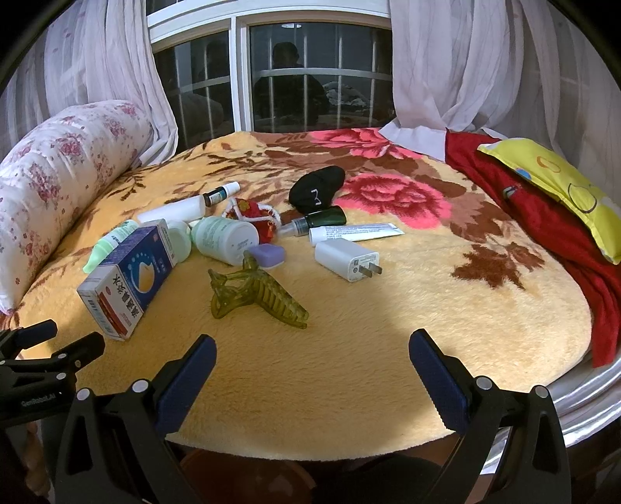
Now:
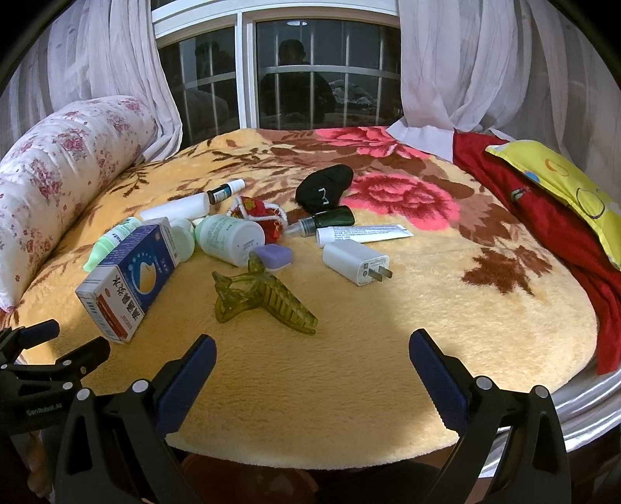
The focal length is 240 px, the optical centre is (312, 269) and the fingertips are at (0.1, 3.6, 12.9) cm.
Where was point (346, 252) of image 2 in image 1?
[338, 250]
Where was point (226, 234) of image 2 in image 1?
[221, 234]
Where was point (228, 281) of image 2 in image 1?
[223, 278]
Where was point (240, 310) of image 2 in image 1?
[234, 306]
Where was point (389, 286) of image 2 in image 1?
[379, 282]
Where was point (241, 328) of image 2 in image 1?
[235, 323]
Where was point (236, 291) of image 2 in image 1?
[231, 288]
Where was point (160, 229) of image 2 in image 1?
[157, 230]
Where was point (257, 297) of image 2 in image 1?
[251, 294]
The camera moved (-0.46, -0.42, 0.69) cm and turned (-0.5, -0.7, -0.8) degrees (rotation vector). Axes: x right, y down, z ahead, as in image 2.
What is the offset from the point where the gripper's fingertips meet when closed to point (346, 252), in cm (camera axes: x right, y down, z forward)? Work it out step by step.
Same point in image 1: (338, 250)
Lens distortion: small
Without the rotation = (338, 250) rotated by (0.5, 0.7, 0.8) degrees = (341, 248)
Shift in x = 341 − 346 = -5 px, too small to triangulate
Estimated depth ≈ 21.2 cm
Right of the camera = (x − centre x) × depth / focal length = (346 − 312) × 21.2 / 240 = 3.0 cm
Down from the camera = (y − centre y) × depth / focal length = (252 − 269) × 21.2 / 240 = -1.5 cm
Offset = (right, down, depth) − fingertips = (3.0, -1.5, 21.2) − (0.1, 3.6, 12.9) = (2.9, -5.1, 8.3) cm
Between the fingers? no
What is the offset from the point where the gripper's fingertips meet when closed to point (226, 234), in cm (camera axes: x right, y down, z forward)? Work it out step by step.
Same point in image 1: (221, 234)
Lens distortion: small
Without the rotation = (221, 234) rotated by (0.5, 0.7, 0.8) degrees = (225, 231)
Shift in y = 231 − 234 = -3 px, too small to triangulate
Estimated depth ≈ 21.3 cm
Right of the camera ≈ -8.1 cm
Down from the camera ≈ -3.3 cm
Offset = (right, down, depth) − fingertips = (-8.1, -3.3, 21.3) − (0.1, 3.6, 12.9) = (-8.2, -6.9, 8.4) cm
Between the fingers? no
